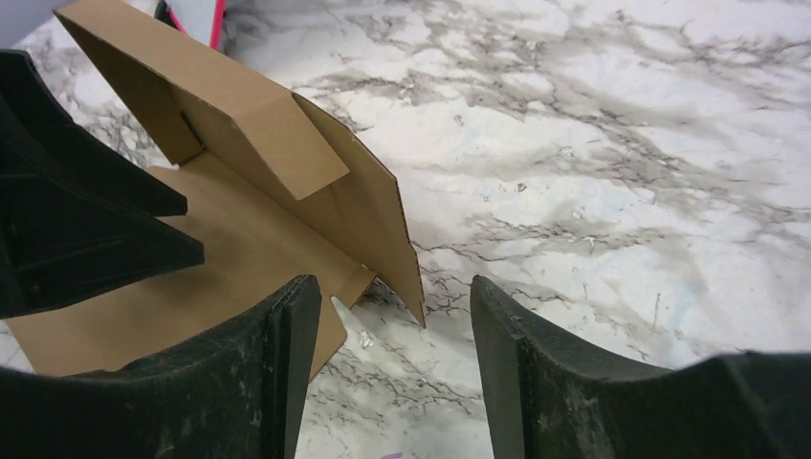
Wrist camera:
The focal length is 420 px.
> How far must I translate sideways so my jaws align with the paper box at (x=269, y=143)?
46 mm left.
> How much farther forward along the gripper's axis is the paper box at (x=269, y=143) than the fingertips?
43 mm.
